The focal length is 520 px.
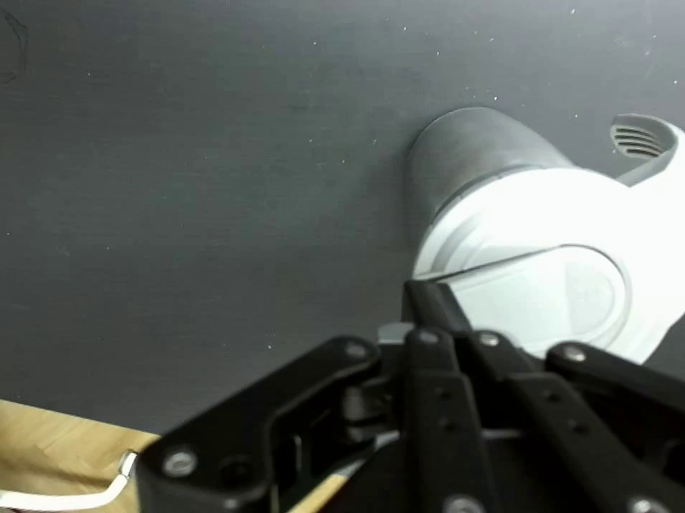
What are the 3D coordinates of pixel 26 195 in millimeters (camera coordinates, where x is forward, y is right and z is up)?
(460, -280, 54)

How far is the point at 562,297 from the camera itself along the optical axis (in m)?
0.171

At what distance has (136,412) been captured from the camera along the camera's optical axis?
1.738 feet

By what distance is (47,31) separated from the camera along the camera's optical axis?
407mm

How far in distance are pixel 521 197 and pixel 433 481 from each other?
0.384ft

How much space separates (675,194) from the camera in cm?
18.5

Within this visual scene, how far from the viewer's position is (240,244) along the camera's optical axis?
45.1 centimetres

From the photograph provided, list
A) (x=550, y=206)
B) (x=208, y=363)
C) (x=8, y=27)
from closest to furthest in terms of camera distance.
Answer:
(x=550, y=206) < (x=8, y=27) < (x=208, y=363)

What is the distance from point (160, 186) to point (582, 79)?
1.106 ft

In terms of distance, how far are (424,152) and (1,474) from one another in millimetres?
1887

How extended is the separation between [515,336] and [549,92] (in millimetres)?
266

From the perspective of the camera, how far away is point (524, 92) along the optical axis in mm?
382

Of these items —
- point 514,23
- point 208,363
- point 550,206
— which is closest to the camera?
point 550,206

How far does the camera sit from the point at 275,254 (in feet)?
1.478

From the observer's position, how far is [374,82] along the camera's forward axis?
39.1 centimetres

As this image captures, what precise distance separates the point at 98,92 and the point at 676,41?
428 mm

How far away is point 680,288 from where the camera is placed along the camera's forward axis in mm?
172

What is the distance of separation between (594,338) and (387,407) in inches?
3.54

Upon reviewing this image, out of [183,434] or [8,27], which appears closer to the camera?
[183,434]

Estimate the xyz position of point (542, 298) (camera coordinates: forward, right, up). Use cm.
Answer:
(17.1, 6.5, -1.4)

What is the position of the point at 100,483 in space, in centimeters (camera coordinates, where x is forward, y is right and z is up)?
(161.1, -74.9, -70.6)

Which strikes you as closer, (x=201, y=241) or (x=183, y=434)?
(x=183, y=434)

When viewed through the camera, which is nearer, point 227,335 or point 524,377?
point 524,377
